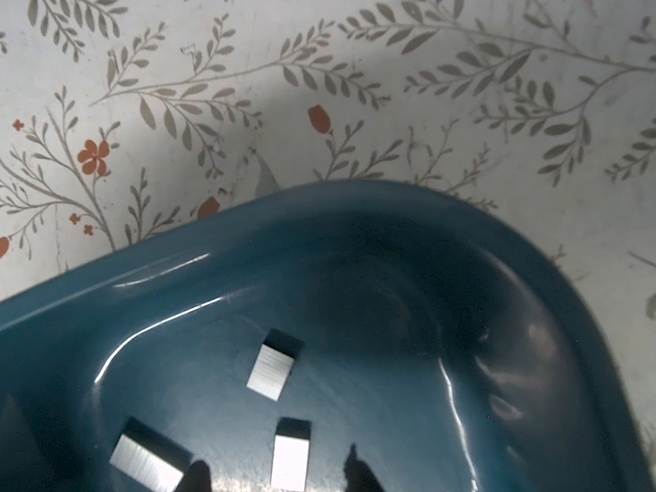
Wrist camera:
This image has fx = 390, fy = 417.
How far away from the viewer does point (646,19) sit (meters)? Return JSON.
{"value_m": 0.142}

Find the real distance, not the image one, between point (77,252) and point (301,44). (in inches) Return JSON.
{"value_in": 4.3}

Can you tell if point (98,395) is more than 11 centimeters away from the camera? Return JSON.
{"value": true}

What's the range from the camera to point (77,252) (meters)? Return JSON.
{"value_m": 0.140}

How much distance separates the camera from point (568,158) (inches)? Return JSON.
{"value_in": 5.6}

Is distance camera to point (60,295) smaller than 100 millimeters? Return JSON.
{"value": true}

